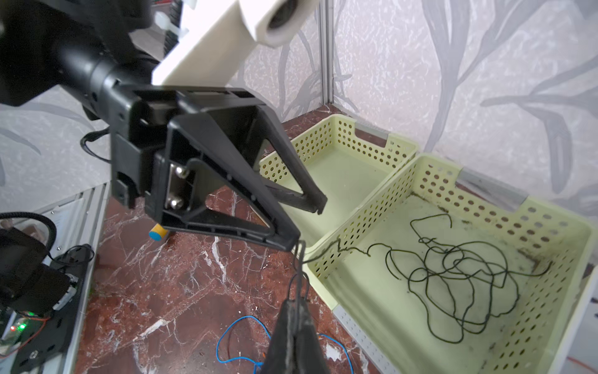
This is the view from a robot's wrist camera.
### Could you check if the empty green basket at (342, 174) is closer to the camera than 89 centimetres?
yes

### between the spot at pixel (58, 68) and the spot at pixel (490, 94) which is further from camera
spot at pixel (490, 94)

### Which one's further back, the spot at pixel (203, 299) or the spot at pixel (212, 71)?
spot at pixel (203, 299)

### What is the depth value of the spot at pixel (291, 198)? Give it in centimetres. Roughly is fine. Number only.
16

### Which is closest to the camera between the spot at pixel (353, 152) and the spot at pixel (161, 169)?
spot at pixel (161, 169)

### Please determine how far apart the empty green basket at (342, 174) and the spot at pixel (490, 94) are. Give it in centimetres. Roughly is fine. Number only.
28

